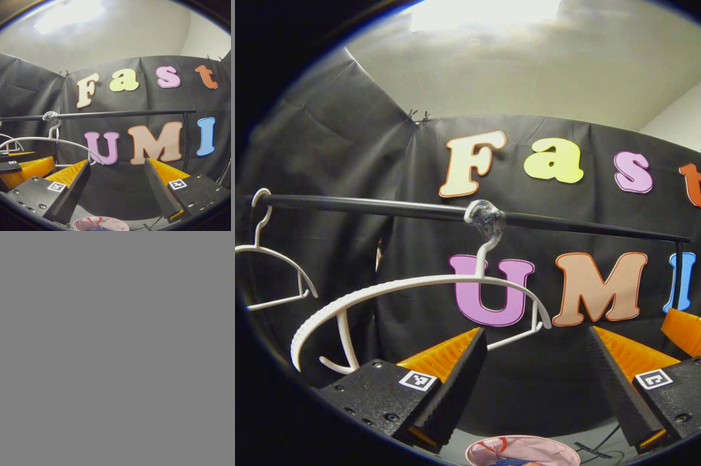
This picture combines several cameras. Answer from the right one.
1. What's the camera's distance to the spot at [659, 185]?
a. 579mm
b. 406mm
a
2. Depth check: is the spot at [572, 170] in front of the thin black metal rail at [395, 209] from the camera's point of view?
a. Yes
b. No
b
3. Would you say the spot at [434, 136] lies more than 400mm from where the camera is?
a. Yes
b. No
a
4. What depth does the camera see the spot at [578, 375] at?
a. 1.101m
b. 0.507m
b
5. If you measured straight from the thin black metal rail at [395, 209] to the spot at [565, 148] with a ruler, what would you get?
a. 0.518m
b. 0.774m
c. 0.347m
b
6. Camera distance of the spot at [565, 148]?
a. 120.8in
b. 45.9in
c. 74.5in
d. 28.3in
d
